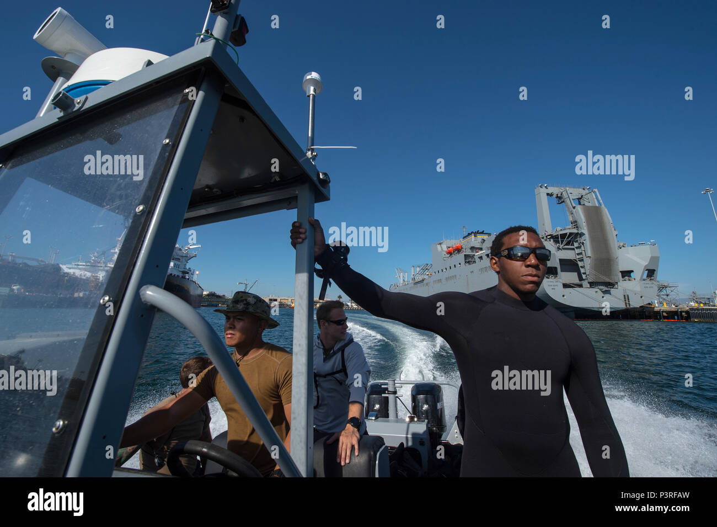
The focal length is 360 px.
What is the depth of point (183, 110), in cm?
96.1
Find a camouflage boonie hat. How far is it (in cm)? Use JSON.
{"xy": [250, 307], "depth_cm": 173.8}
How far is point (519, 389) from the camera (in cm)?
129.0
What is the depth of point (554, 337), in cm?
135.0
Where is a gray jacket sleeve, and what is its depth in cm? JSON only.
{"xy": [356, 373], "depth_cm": 204.0}
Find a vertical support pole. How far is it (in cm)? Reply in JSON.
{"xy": [303, 341], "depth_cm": 128.0}
